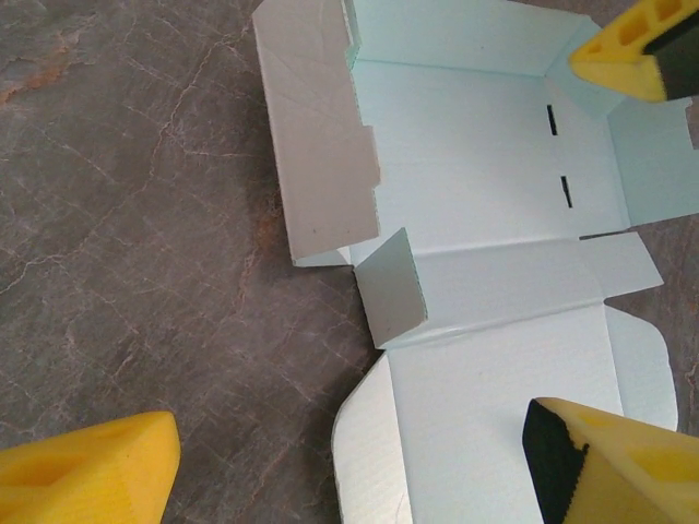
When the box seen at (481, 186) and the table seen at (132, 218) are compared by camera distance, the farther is the box.
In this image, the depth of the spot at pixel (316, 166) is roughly 14.7 cm.
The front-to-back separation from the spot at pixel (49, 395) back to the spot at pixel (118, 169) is 2.2 cm.
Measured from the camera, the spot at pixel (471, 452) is 19.6 cm away.
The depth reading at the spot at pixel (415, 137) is 22.0 cm.
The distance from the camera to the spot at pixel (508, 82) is 25.1 cm.
